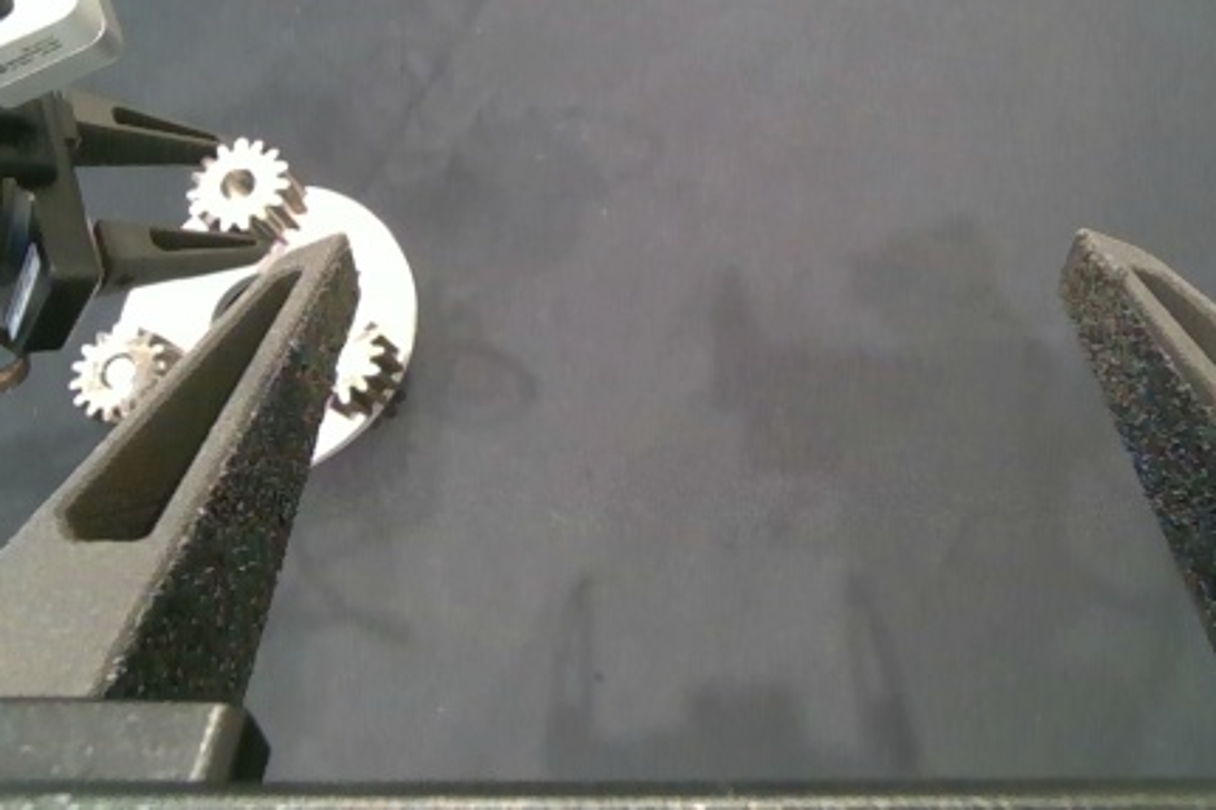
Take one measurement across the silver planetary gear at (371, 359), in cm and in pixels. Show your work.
Actual size ≈ 3.8 cm
Edges: (361, 415), (377, 329)
Size in the image = √((377 − 361)² + (415 − 329)²) = 87 px
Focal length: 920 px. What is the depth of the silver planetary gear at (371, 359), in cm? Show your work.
Depth = focal length × actual size ÷ size in the image = 920 × 3.8 ÷ 87 = 40.2 cm
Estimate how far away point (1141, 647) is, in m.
0.34
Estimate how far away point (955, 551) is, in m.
0.36
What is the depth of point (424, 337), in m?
0.41
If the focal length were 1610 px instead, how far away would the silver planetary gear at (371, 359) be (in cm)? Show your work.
Depth = focal length × actual size ÷ size in the image = 1610 × 3.8 ÷ 87 = 70.3 cm
